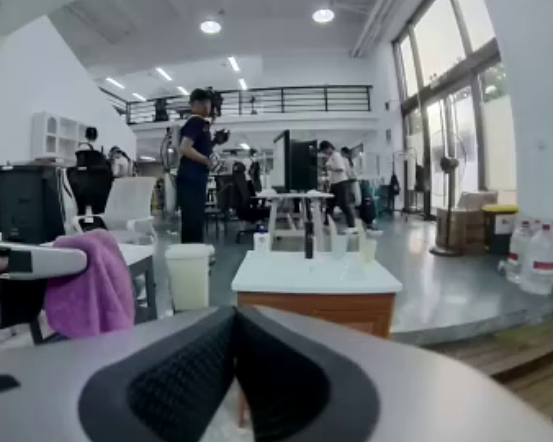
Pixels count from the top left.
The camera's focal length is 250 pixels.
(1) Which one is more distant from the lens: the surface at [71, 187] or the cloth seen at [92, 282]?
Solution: The surface at [71, 187].
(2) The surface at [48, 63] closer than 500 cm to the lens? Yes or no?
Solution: Yes.
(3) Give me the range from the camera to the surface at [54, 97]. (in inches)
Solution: 101.7 in.
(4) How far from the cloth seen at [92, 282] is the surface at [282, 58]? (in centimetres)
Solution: 755.9 cm.
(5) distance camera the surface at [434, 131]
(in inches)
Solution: 168.5 in.
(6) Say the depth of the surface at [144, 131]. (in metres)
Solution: 6.028 m.
